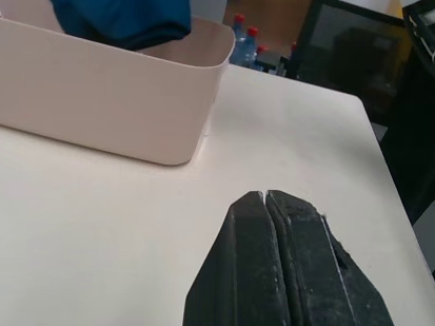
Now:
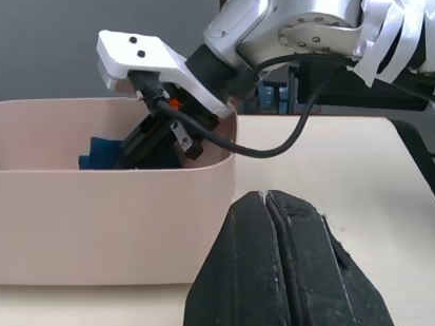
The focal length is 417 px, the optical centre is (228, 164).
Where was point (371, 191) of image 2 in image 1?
[332, 138]
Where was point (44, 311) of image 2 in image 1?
[44, 146]
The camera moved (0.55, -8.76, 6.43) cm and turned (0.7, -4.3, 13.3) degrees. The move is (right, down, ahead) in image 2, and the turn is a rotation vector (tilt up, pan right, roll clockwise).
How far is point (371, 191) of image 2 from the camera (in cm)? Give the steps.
Same point in image 1: (332, 138)
Lens distortion: small
Corrected for the turn = (332, 138) rotated by (-0.7, 4.3, -13.3) degrees = (357, 115)
Disparity in y = 115 - 191 = -76 px
Pixels from centre = 115 - 164 = -49 px
Depth = (focal length · move down - pixels from centre · move ahead) / disparity = (417 · (-8.76) - (-49) · 6.43) / (-76) = (-3652.92 - (-315.07)) / (-76) = -3337.85 / (-76) = 43.9 cm
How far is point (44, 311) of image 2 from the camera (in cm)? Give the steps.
Same point in image 1: (44, 146)
Lens distortion: small
Corrected for the turn = (44, 146) rotated by (-0.7, 4.3, -13.3) degrees = (81, 190)
Disparity in y = 190 - 311 = -121 px
Pixels from centre = 190 - 164 = 26 px
Depth = (focal length · move down - pixels from centre · move ahead) / disparity = (417 · (-8.76) - 26 · 6.43) / (-121) = (-3652.92 - 167.18) / (-121) = -3820.1 / (-121) = 31.6 cm
